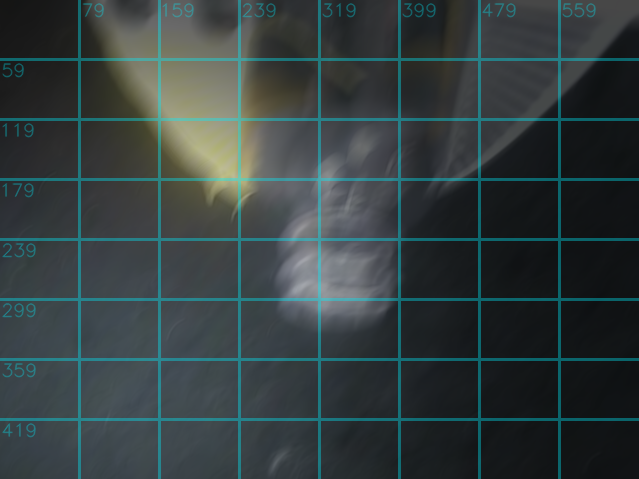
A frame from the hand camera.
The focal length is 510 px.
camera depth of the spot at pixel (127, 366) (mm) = 241
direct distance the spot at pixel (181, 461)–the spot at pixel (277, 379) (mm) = 70
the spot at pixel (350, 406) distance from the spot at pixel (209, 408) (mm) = 66
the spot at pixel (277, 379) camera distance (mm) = 218
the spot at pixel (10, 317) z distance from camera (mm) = 256
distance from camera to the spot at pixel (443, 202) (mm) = 180
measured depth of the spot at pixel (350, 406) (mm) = 210
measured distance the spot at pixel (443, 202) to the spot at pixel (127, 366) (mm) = 161
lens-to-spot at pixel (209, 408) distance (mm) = 232
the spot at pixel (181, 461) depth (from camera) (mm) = 244
